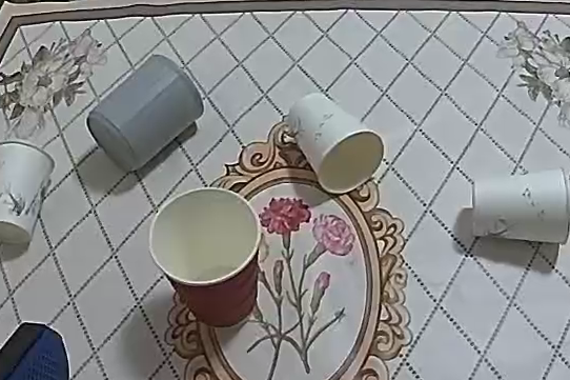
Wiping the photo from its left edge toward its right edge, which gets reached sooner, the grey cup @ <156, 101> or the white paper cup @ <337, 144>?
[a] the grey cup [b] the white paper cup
a
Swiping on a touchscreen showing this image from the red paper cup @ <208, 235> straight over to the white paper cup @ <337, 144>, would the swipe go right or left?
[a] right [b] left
a
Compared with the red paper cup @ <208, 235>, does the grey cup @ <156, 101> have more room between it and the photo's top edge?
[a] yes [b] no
b
